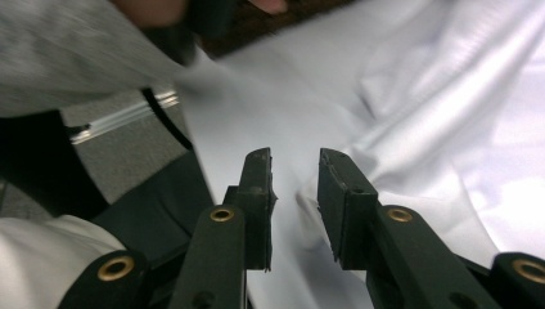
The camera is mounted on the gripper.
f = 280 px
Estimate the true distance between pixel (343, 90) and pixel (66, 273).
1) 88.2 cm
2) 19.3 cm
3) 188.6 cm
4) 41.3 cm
2
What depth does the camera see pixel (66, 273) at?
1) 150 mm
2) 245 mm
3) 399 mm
1
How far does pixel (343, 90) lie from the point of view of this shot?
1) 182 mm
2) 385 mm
1
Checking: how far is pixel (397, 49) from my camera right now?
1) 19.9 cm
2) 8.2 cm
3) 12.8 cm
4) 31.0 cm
1
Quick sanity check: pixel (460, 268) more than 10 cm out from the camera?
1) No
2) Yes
1
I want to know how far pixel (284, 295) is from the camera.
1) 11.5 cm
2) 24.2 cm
1
